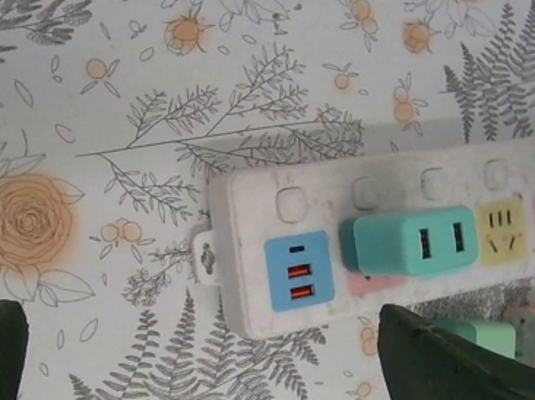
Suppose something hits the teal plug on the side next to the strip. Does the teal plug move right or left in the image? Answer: right
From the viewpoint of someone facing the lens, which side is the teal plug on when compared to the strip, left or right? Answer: left
